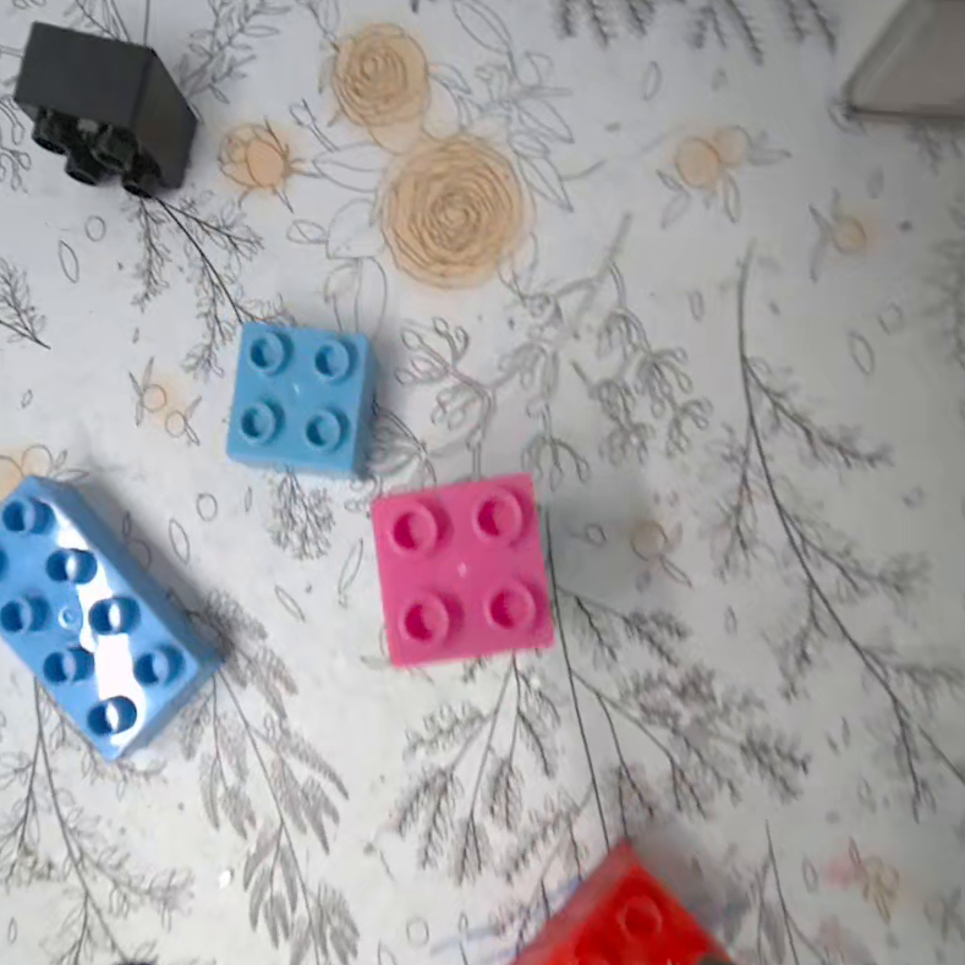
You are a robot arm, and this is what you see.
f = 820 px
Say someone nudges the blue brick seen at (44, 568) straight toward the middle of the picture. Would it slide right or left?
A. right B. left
A.

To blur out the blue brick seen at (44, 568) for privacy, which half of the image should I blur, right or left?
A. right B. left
B.

